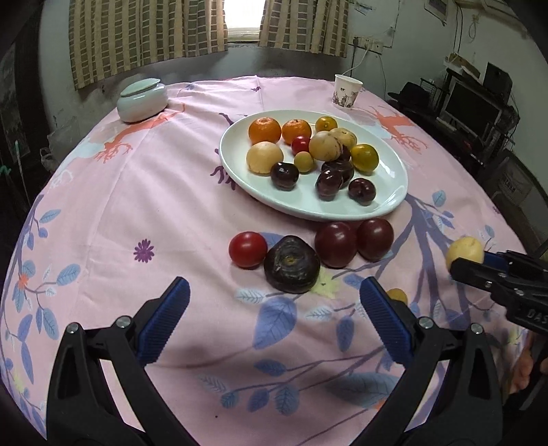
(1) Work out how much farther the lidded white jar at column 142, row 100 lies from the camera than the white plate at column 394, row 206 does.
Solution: 0.162 m.
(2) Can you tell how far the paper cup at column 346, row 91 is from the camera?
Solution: 0.422 m.
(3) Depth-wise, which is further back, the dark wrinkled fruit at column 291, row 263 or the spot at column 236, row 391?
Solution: The dark wrinkled fruit at column 291, row 263.
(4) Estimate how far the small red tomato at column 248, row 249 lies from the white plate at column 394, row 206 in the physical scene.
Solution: 0.156 m.
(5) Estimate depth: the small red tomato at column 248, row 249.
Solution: 0.166 m.
